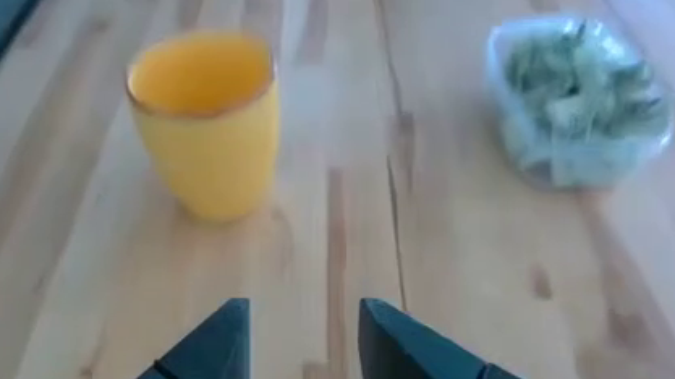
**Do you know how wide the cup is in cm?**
8.1 centimeters

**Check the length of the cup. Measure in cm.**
12.0 centimeters

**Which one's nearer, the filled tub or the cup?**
the cup

